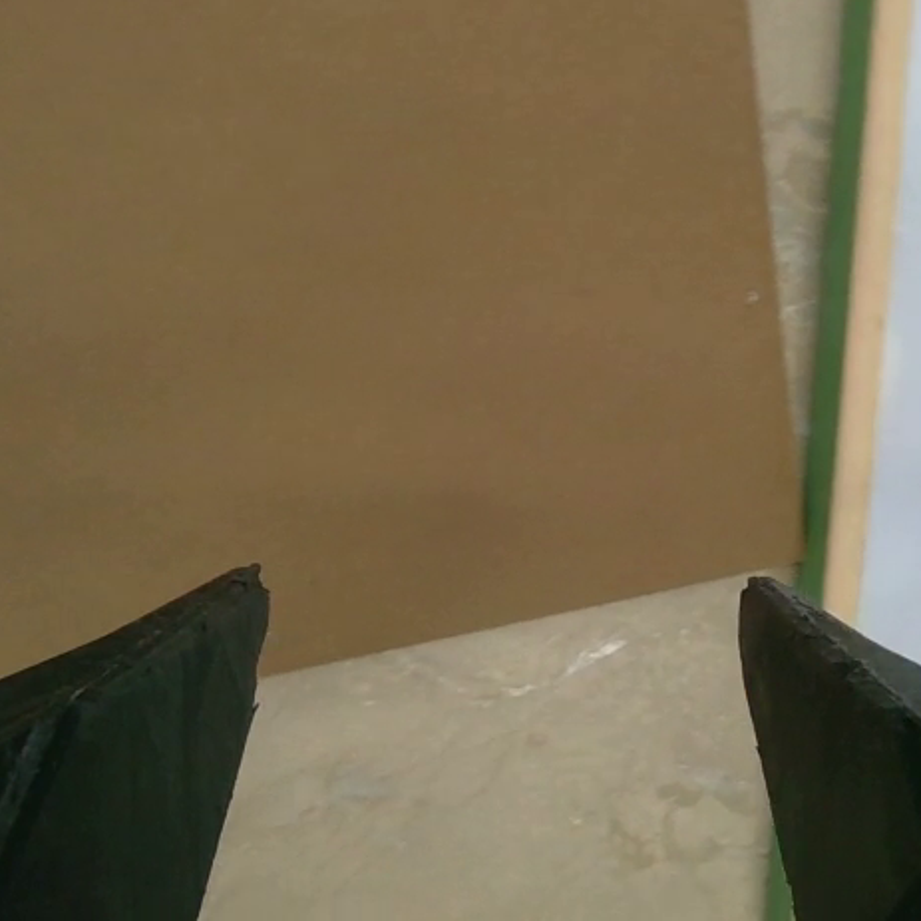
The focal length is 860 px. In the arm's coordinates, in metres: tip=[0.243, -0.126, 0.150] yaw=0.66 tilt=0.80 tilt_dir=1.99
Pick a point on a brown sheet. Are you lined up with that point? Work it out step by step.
Brown sheet: pixel (253, 263)
Going straight down, the gripper lands at: (423, 498)
Error right in the image ≈ -0.051 m
Error up in the image ≈ 0.073 m
Image right, in the arm's axes = (cos(yaw), sin(yaw)) = (cos(0.66), sin(0.66)) = (0.790, 0.613)
Image up, in the arm's axes = (-sin(yaw), cos(yaw)) = (-0.613, 0.790)
Move = error right · image right + error up · image up = -0.051 · (0.790, 0.613) + 0.073 · (-0.613, 0.790) = (-0.085, 0.026) m
Goal = tip + move = (0.243, -0.126) + (-0.085, 0.026) = (0.158, -0.100) m
Distance to move = √((-0.085)² + 0.026²) = 0.089 m
Lined up (within 0.02 m)? 0.089 ≥ 0.02, so no
